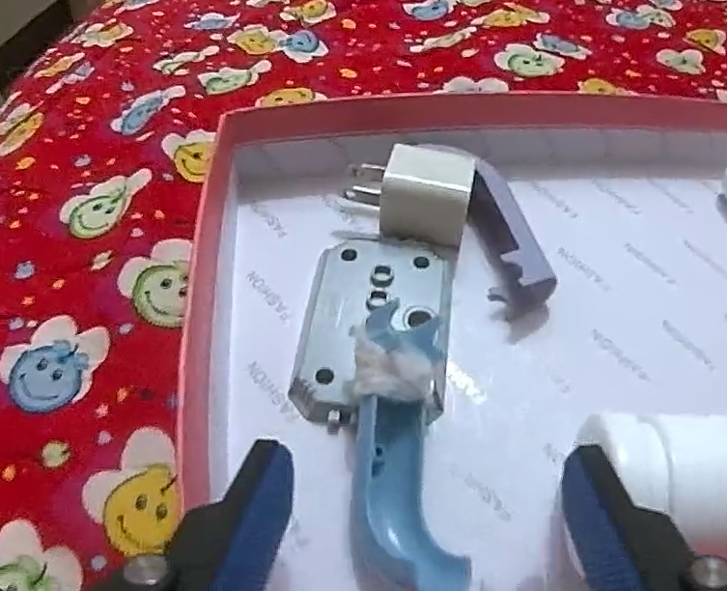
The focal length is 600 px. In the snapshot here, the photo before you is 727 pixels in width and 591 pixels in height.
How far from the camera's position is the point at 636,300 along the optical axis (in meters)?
0.19

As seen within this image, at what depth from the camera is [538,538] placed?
0.14 m

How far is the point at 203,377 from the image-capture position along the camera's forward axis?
149 mm

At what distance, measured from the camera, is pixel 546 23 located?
363mm

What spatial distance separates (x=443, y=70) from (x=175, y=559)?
0.27 metres

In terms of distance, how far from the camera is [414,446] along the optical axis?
0.472 feet

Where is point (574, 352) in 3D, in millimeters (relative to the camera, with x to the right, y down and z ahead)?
(65, 18, 174)

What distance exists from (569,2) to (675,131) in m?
0.24

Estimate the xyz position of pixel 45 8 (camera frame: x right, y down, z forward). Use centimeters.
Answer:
(-111.0, -97.1, 164.4)

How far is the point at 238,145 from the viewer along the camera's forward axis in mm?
208

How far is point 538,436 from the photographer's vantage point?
0.16 m

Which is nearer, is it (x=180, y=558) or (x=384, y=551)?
(x=180, y=558)

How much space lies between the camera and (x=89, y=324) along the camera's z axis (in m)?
0.18

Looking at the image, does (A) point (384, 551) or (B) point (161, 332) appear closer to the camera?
(A) point (384, 551)

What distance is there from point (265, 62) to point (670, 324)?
0.24m

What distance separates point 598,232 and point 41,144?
0.845ft

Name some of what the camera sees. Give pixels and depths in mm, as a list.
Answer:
- white charger [425, 194]: 185 mm
- white jar [700, 474]: 108 mm
- shallow red box tray [203, 262]: 165 mm
- metal plate [343, 320]: 176 mm
- lilac clip [517, 247]: 179 mm

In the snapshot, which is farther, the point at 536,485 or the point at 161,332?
the point at 161,332
